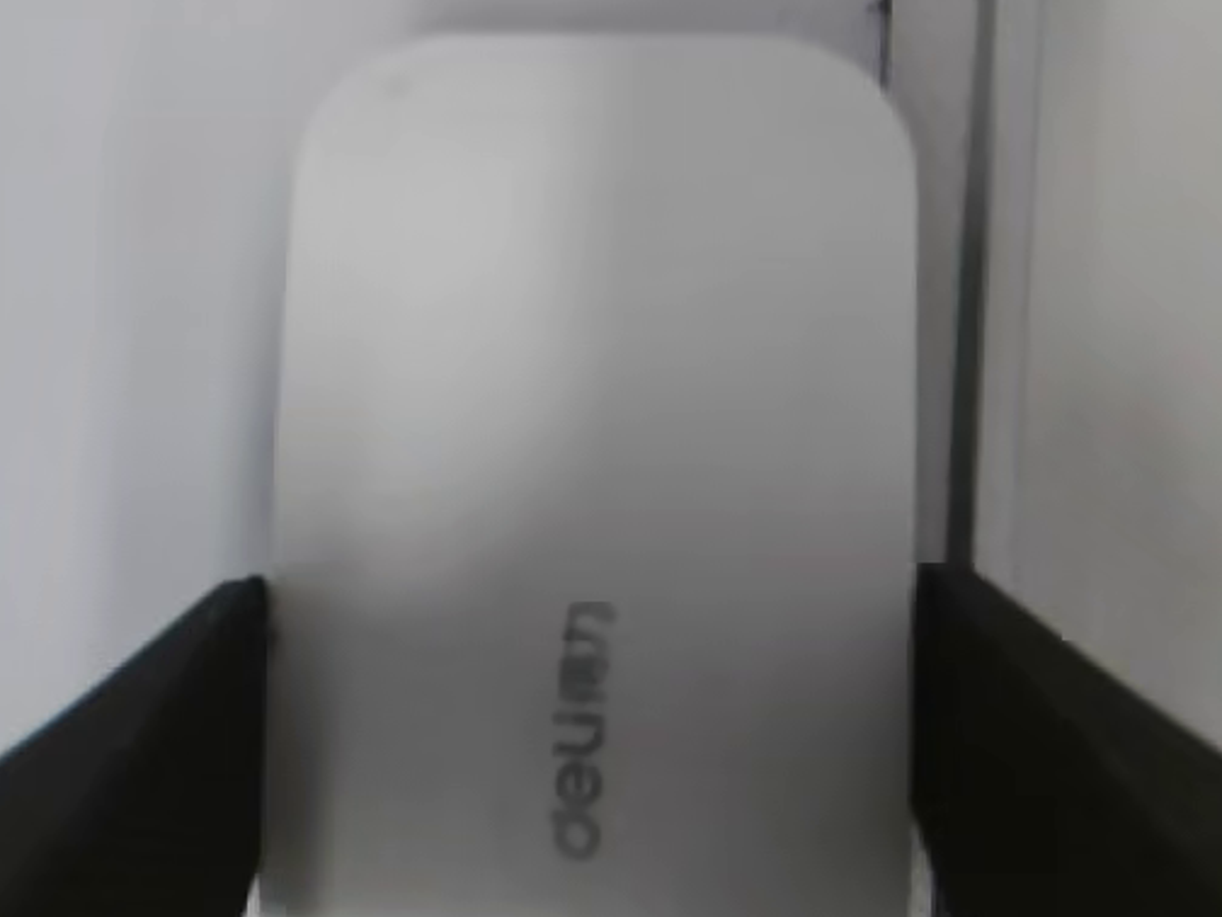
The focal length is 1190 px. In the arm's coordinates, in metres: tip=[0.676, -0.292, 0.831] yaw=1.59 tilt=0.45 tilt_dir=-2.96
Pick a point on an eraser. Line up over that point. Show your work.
Eraser: pixel (600, 423)
Where the gripper would land: (590, 651)
Offset right in the image ≈ 0.001 m
Offset up in the image ≈ 0.023 m
Image right, in the arm's axes = (cos(yaw), sin(yaw)) = (cos(1.59), sin(1.59)) = (-0.019, 1.000)
Image up, in the arm's axes = (-sin(yaw), cos(yaw)) = (-1.000, -0.019)
Move = offset right × image right + offset up × image up = 0.001 × (-0.019, 1.000) + 0.023 × (-1.000, -0.019) = (-0.023, 0.001) m
Goal = tip + move = (0.676, -0.292) + (-0.023, 0.001) = (0.653, -0.291) m
Distance to move = √((-0.023)² + 0.001²) = 0.023 m
Lined up before moving (within 0.02 m)? 0.023 ≥ 0.02, so no
